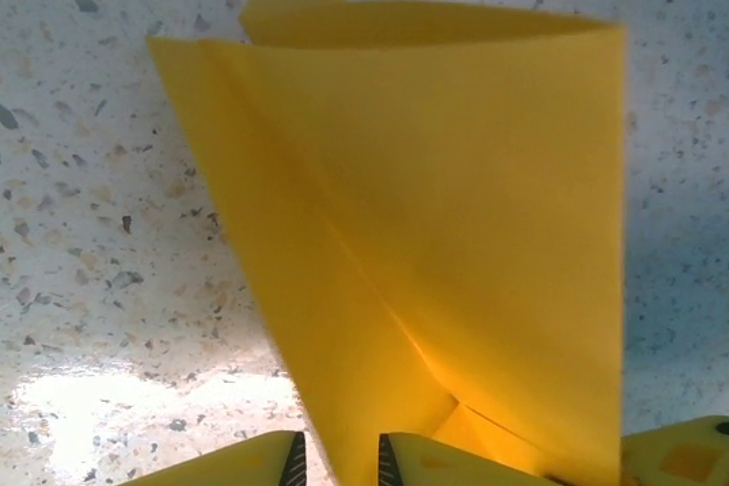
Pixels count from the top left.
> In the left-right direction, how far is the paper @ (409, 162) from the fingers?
right 1.1 cm
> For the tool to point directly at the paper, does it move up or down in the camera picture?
up
